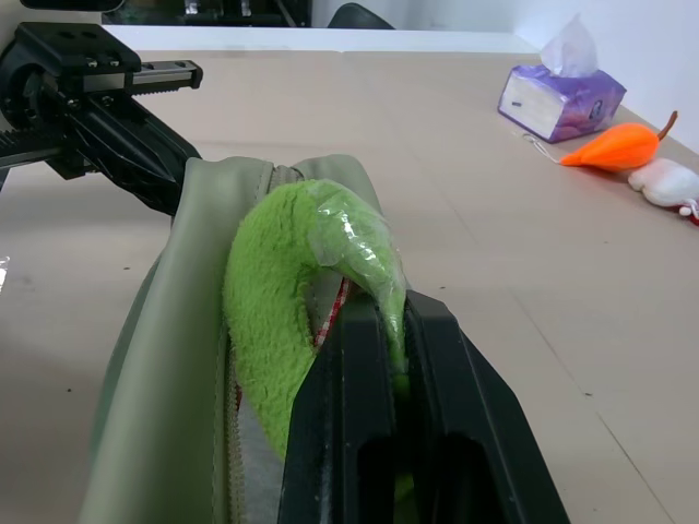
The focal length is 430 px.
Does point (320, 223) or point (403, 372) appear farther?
point (320, 223)

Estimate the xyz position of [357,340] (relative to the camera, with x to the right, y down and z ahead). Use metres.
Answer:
(0.002, 0.013, 0.071)

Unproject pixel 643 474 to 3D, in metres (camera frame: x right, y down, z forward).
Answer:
(0.166, 0.119, 0.240)

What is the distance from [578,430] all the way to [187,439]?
9.86 inches

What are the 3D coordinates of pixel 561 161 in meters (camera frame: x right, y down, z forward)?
(0.247, -0.116, 0.492)

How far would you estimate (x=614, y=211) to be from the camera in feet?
1.42

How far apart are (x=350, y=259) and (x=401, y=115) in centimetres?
48.3

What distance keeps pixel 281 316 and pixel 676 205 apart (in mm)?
503

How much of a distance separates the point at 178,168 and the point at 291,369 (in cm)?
11.4

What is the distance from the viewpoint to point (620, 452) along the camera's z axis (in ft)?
0.81

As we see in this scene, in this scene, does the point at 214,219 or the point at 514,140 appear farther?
the point at 514,140

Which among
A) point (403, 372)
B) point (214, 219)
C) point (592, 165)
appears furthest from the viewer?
point (592, 165)

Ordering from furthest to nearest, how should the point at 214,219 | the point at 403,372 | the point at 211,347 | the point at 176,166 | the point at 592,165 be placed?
the point at 592,165
the point at 176,166
the point at 214,219
the point at 211,347
the point at 403,372

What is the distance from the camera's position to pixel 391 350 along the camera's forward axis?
0.258 ft

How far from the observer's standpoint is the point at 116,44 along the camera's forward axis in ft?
0.59

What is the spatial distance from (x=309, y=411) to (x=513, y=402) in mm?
30

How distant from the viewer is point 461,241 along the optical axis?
14.70 inches

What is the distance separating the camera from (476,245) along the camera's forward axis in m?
0.37

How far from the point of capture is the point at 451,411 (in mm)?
60

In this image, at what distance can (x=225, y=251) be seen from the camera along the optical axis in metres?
0.11

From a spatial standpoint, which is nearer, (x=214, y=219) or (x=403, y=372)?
(x=403, y=372)

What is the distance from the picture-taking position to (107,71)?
172 mm

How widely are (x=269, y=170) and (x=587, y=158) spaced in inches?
17.88
